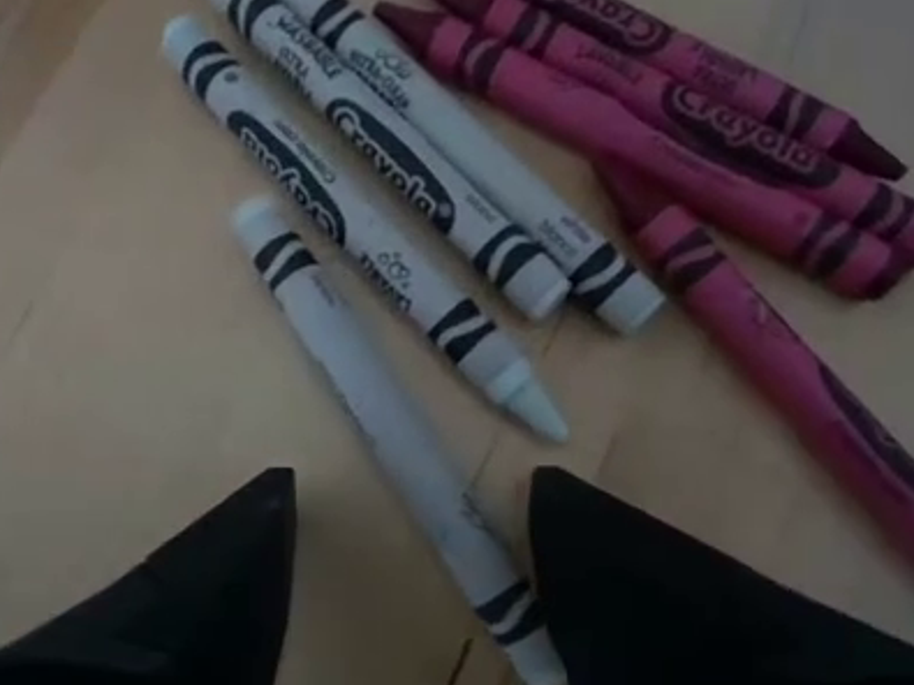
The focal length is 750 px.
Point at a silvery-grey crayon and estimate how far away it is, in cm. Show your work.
Position in the image: (429, 482)
Endpoints: (246, 202), (561, 684)
Span in the image = sqrt((561 - 246)^2 + (684 - 202)^2) = 576 px
Physical span: about 8.7 cm
Distance = focal length * physical span / span in the image = 750 * 8.7 / 576 = 11.3 cm
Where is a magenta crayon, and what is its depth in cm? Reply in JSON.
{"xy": [605, 15], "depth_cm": 12.2}
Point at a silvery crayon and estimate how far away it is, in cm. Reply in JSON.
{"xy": [614, 292], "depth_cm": 11.2}
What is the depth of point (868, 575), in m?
0.106
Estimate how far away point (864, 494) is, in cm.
10.6
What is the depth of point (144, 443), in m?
0.115
